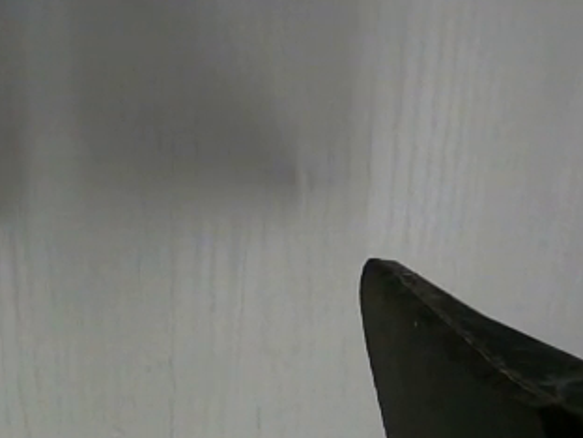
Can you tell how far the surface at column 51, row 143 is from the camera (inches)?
About 6.1 inches.
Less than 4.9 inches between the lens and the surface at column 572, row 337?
No.
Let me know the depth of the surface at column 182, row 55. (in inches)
About 6.0 inches.
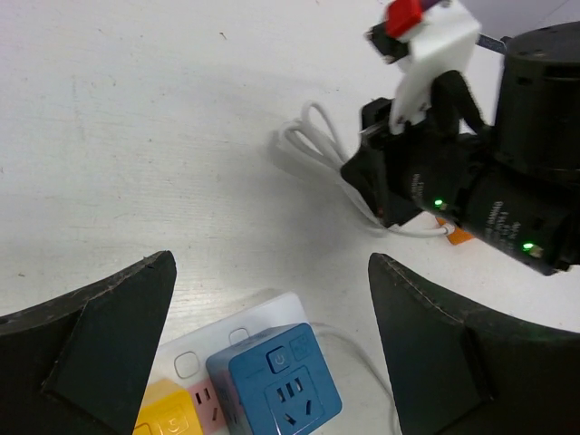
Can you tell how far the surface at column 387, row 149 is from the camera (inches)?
About 9.5 inches.
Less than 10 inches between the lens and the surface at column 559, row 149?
Yes.
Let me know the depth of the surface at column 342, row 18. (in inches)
About 19.7 inches.
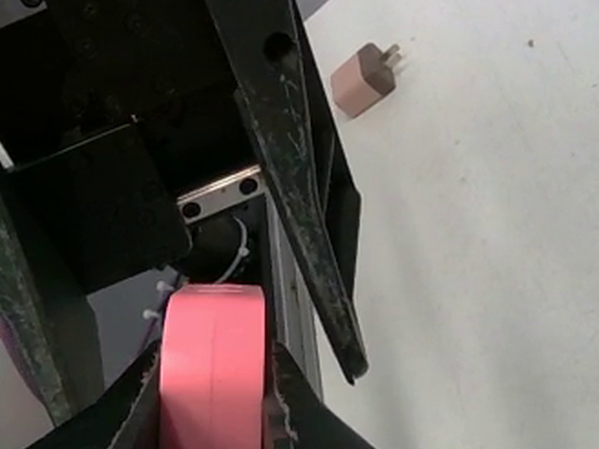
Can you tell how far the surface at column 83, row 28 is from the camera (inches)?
About 7.2 inches.
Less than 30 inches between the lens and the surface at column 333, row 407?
Yes.
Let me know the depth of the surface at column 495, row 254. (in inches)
About 16.7 inches.
